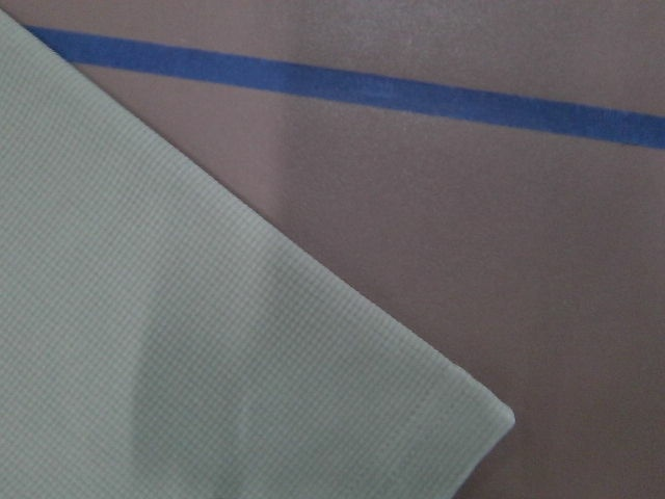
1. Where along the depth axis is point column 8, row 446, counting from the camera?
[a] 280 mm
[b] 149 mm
[b] 149 mm
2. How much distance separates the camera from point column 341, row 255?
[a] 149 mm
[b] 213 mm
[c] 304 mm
[a] 149 mm
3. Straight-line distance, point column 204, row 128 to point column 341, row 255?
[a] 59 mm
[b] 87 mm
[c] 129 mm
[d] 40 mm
[a] 59 mm
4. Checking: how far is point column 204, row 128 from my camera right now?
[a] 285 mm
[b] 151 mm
[b] 151 mm
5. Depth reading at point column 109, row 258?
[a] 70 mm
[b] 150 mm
[b] 150 mm
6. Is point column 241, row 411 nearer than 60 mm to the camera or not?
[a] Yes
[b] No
[b] No
